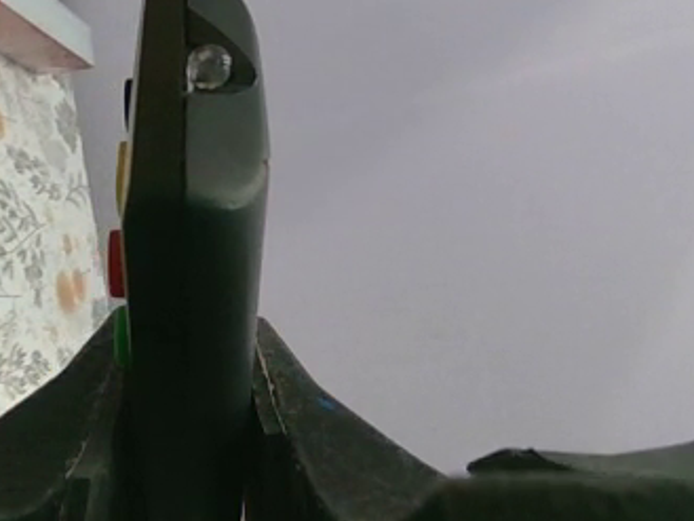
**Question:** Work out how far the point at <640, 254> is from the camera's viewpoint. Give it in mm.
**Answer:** Close to 829 millimetres.

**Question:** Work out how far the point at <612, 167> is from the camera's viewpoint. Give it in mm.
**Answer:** Close to 842 millimetres.

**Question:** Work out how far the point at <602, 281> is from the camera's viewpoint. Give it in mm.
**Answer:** Close to 828 millimetres.

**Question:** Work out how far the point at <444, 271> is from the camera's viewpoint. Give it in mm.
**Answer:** Close to 838 millimetres.

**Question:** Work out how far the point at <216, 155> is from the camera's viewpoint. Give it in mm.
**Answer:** Close to 72 millimetres.

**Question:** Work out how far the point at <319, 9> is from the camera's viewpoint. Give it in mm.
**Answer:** Close to 883 millimetres.

